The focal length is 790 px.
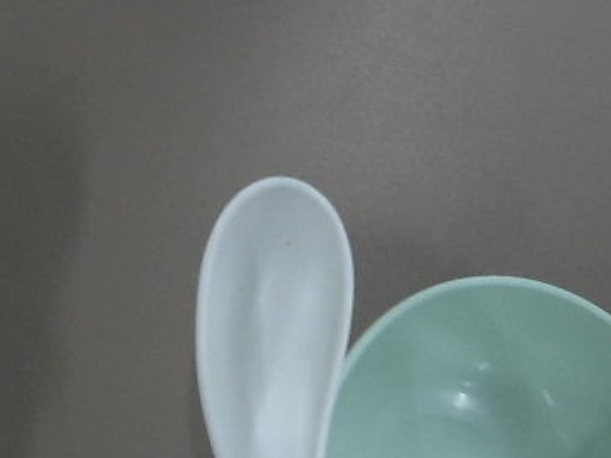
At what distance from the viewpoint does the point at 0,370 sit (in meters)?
0.259

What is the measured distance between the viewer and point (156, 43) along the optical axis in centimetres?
31.2

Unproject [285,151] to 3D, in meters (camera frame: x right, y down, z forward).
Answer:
(-0.008, -0.031, 0.315)

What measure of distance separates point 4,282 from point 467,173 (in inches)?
7.51

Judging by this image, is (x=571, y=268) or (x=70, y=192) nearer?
(x=70, y=192)

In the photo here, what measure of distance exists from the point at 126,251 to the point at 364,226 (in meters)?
0.094

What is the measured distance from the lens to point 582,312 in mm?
267

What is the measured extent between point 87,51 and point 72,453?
151 millimetres

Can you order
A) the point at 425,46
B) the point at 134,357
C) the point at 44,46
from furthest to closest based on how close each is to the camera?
the point at 425,46
the point at 44,46
the point at 134,357

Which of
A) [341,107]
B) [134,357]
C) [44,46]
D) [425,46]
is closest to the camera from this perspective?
[134,357]

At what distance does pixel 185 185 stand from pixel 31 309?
73 mm

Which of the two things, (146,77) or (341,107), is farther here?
(341,107)

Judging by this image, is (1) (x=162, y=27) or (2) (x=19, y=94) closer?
(2) (x=19, y=94)

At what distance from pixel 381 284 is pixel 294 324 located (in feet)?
0.443

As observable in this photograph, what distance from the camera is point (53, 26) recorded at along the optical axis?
0.301 meters

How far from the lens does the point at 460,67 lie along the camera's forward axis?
0.354 meters

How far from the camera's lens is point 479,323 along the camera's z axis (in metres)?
0.272

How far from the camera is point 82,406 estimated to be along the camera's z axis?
26.4 centimetres

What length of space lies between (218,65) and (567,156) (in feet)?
0.519

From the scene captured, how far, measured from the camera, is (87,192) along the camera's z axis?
0.936 feet

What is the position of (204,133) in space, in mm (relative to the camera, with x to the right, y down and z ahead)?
(-40, -38, 307)

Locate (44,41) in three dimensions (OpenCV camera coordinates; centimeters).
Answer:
(-10.1, -7.3, 29.7)

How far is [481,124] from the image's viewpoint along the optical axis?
13.69 inches
